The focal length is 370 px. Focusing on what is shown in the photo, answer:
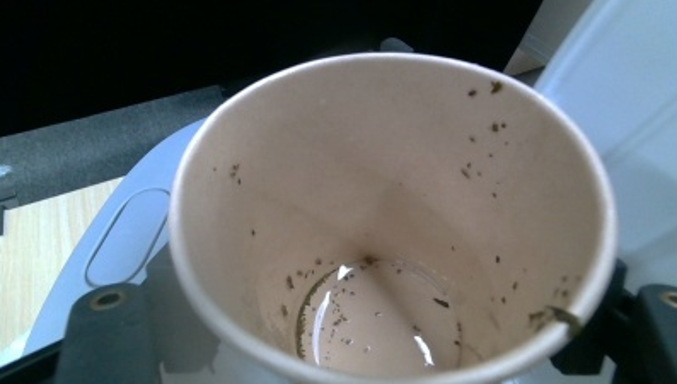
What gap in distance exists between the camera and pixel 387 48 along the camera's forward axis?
5.298 feet

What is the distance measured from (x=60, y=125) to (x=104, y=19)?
63.5 cm

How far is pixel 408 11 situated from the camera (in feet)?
4.984

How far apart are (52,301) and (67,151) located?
1607 mm

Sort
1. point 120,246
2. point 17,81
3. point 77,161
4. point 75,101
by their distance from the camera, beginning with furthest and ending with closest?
1. point 77,161
2. point 75,101
3. point 17,81
4. point 120,246

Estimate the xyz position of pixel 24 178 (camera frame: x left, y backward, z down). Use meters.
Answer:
(1.131, -1.301, -0.049)

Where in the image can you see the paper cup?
(389, 222)

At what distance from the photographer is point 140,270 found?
117 mm

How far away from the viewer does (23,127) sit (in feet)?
4.034

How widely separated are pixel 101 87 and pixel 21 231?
1.027 m

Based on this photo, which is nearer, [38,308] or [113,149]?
[38,308]

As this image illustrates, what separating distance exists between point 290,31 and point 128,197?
4.515 ft

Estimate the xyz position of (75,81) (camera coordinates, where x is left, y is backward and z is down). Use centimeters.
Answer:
(85.9, -118.8, -36.3)

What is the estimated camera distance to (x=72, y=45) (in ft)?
3.610

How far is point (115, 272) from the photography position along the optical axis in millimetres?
118

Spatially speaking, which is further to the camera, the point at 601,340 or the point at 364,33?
the point at 364,33

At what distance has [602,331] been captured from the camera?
7.0 centimetres

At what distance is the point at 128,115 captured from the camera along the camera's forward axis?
1.544m
